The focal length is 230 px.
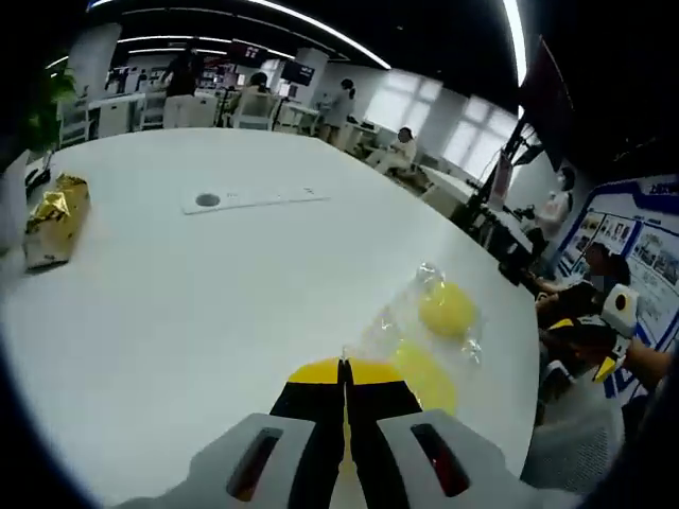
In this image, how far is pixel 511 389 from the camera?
0.220m

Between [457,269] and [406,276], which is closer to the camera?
[406,276]

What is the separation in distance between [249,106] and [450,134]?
3.848 meters

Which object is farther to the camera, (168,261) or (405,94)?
(405,94)

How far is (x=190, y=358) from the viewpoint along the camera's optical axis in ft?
0.443

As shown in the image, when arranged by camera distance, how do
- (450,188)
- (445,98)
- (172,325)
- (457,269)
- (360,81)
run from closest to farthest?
1. (172,325)
2. (457,269)
3. (450,188)
4. (445,98)
5. (360,81)

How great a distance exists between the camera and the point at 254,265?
24.4cm

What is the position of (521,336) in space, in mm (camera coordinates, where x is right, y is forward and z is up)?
(372, 339, -170)

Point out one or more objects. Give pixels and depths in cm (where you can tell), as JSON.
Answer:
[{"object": "gold foil bag", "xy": [55, 217]}, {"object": "flat white strip", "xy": [249, 198], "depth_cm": 35.2}]

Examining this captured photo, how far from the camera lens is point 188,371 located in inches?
4.97

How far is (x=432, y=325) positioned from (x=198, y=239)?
31.6 cm

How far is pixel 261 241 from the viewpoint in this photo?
281 millimetres

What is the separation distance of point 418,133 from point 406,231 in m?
4.774

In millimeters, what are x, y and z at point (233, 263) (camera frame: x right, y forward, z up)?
(-124, 233, -9)

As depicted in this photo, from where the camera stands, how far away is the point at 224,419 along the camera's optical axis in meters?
0.112

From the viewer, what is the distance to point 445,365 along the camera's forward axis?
22.8cm

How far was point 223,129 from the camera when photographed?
0.669 metres

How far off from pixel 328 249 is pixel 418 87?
5463mm
